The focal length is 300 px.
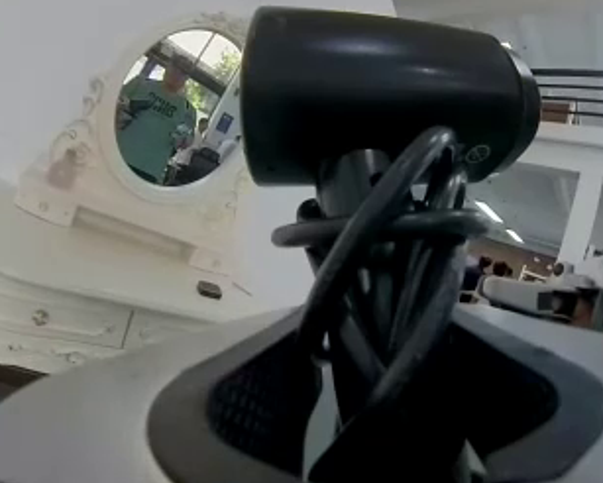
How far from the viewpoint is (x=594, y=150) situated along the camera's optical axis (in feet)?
6.245

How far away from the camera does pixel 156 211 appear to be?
1.026 metres

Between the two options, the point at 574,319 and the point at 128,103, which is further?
the point at 128,103

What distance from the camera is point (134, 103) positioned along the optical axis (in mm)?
883

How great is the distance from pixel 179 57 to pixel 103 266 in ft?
2.290

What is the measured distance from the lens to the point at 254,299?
1042mm

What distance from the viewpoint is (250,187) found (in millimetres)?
1183

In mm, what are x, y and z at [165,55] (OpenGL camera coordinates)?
(-489, 589, -862)

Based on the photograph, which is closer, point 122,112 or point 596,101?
point 122,112

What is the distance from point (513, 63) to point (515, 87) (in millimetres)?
11

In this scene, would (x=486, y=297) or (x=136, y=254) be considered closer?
(x=486, y=297)

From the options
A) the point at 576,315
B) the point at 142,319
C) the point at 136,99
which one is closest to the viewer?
the point at 576,315

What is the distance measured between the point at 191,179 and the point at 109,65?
478 millimetres

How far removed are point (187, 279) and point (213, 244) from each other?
0.192 m

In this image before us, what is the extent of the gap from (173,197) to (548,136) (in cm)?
330.8

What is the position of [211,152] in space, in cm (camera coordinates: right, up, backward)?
(-34.8, 32.1, -108.7)

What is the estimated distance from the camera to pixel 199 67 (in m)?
0.935

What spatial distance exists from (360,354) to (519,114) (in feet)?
0.332

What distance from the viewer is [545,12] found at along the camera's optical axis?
2.659m

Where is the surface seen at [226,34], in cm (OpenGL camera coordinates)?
(-29.7, 70.1, -88.4)

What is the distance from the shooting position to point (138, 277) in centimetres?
79.6

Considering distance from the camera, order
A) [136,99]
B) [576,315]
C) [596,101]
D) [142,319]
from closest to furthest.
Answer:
[576,315], [142,319], [136,99], [596,101]

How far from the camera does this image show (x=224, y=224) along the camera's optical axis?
1186 mm
